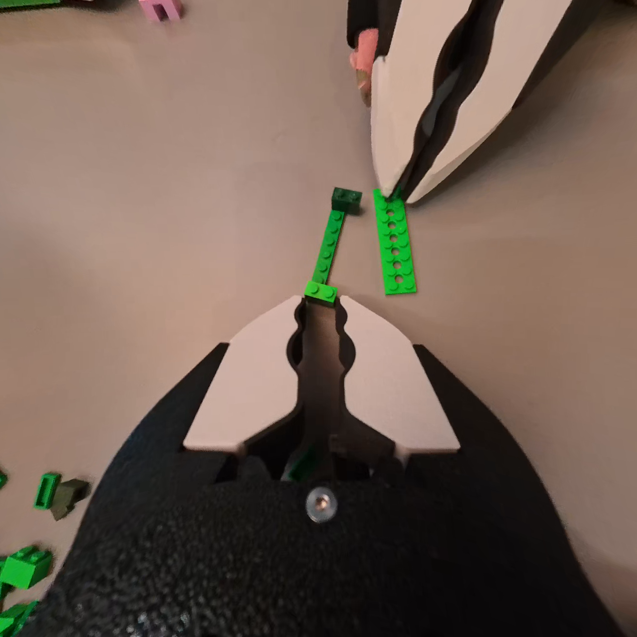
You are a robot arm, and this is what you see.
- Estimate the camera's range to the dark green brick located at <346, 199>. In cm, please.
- 14.6 cm from the camera.
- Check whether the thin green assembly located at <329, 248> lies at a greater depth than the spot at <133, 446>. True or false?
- true
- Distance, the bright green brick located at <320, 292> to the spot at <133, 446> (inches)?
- roughly 3.8 in
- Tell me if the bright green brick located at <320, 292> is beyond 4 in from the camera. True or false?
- true
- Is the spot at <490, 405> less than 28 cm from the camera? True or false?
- true
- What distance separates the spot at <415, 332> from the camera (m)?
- Maybe 0.140 m.
